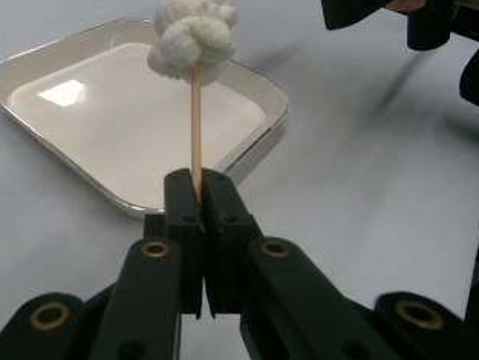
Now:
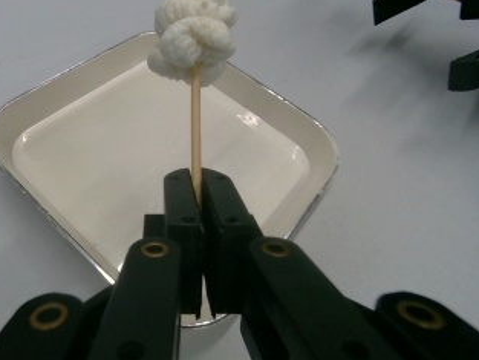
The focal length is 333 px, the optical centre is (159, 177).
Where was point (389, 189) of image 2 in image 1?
[335, 137]
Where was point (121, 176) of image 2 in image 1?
[102, 120]
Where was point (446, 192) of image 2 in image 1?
[384, 141]
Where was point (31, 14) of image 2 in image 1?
[27, 11]
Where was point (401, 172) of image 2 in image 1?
[346, 126]
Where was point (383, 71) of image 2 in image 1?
[331, 58]
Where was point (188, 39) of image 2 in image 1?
moved
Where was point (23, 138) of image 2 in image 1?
[18, 92]
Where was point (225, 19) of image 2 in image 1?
moved
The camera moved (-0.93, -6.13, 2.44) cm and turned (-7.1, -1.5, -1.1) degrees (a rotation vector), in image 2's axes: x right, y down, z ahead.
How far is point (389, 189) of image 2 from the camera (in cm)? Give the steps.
Same point in image 1: (335, 137)
Lens distortion: small
Without the rotation = (335, 137) rotated by (7.1, 1.5, 1.1) degrees = (352, 97)
Parallax in y = 97 - 189 = -92 px
Pixels from centre = 97 - 177 = -80 px
Depth = (focal length * move down - pixels from centre * move ahead) / parallax = (333 * (-6.13) - (-80) * 2.44) / (-92) = (-2041.29 - (-195.2)) / (-92) = -1846.09 / (-92) = 20.1 cm
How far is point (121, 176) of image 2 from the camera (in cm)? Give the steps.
Same point in image 1: (102, 120)
Lens distortion: small
Without the rotation = (102, 120) rotated by (7.1, 1.5, 1.1) degrees = (111, 76)
Parallax in y = 76 - 176 = -100 px
Pixels from centre = 76 - 177 = -101 px
Depth = (focal length * move down - pixels from centre * move ahead) / parallax = (333 * (-6.13) - (-101) * 2.44) / (-100) = (-2041.29 - (-246.44)) / (-100) = -1794.85 / (-100) = 17.9 cm
